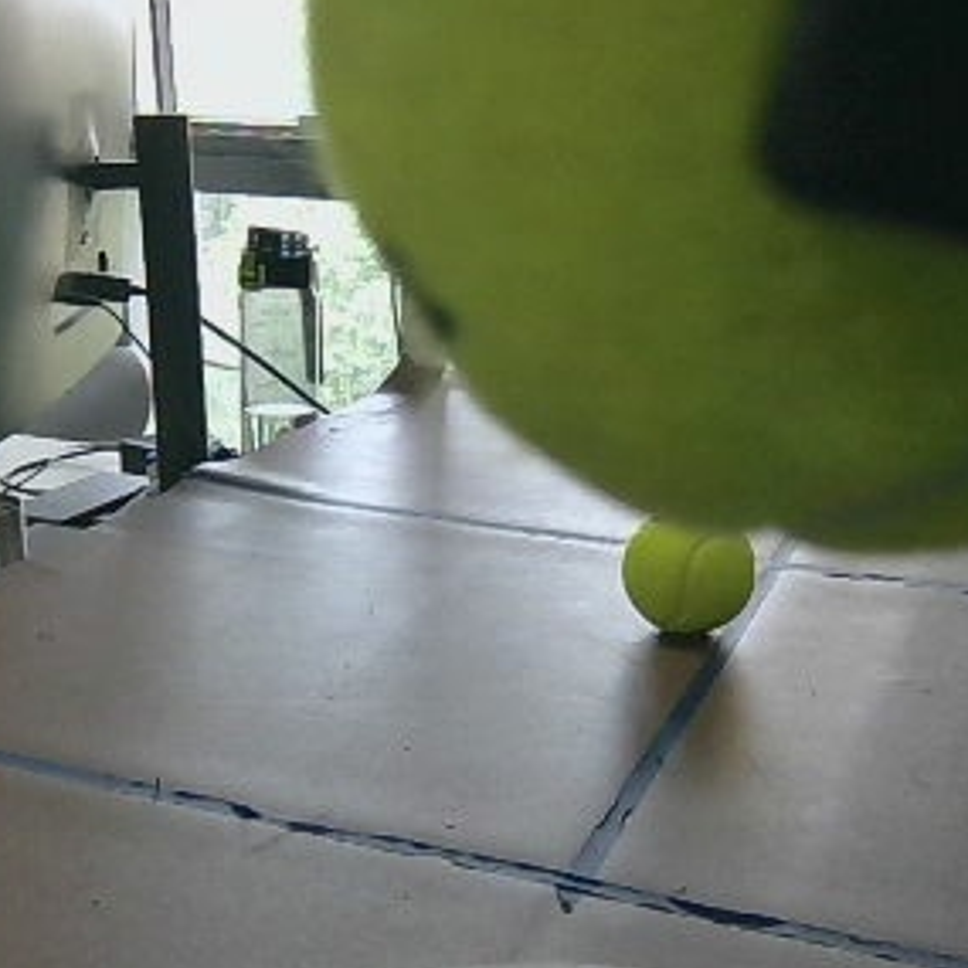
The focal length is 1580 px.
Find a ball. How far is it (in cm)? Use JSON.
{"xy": [687, 579], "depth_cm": 79.0}
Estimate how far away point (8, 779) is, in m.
0.650
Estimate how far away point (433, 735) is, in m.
0.696
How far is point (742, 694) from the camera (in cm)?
74.3
